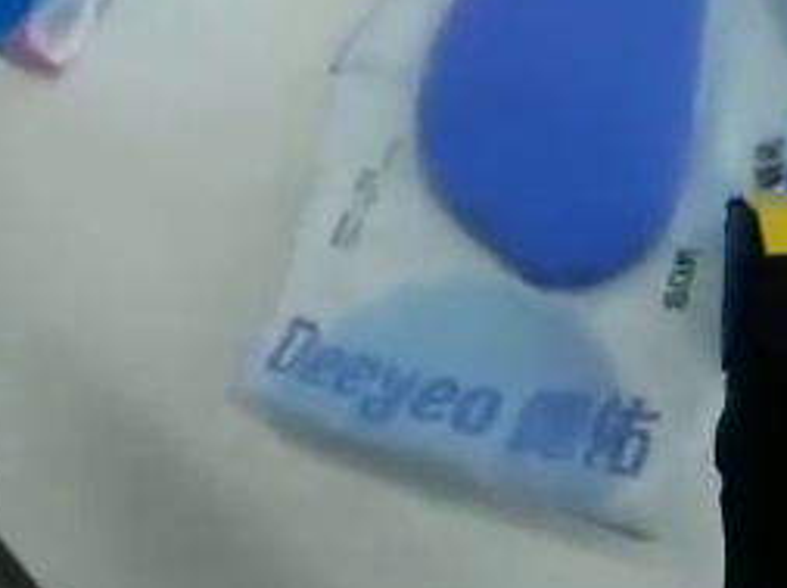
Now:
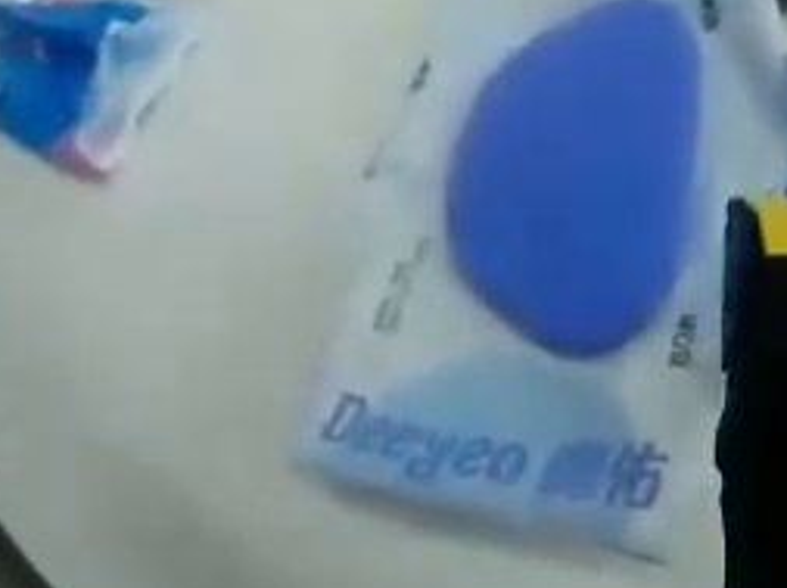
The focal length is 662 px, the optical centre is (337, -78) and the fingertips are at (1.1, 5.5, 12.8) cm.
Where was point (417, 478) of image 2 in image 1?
[371, 420]
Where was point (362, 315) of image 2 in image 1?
[320, 228]
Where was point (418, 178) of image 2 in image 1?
[389, 76]
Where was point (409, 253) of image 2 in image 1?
[375, 159]
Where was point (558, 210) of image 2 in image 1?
[544, 118]
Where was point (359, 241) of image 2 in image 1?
[321, 144]
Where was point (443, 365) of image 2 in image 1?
[407, 290]
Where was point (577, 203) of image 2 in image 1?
[566, 112]
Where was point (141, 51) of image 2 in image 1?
out of view
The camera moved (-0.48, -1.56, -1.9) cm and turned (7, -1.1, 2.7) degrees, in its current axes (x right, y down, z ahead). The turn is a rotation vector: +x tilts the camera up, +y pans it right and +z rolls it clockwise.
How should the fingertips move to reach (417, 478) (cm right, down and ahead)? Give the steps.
Match in image 1: (371, 420)
Lens distortion: too large to triangulate
Estimated depth: about 11.3 cm
Right of the camera: about 1.9 cm
Down from the camera: about 13.1 cm
Offset = (right, down, depth) - fingertips = (1.9, 13.1, 11.3) - (1.1, 5.5, 12.8) = (0.8, 7.6, -1.5) cm
Would the fingertips close on that exact spot? no
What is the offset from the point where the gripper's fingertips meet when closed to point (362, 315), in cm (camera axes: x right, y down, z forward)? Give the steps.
Match in image 1: (320, 228)
Lens distortion: too large to triangulate
Estimated depth: about 16.6 cm
Right of the camera: about 0.7 cm
Down from the camera: about 11.3 cm
Offset = (right, down, depth) - fingertips = (0.7, 11.3, 16.6) - (1.1, 5.5, 12.8) = (-0.4, 5.8, 3.8) cm
Would the fingertips close on that exact spot? no
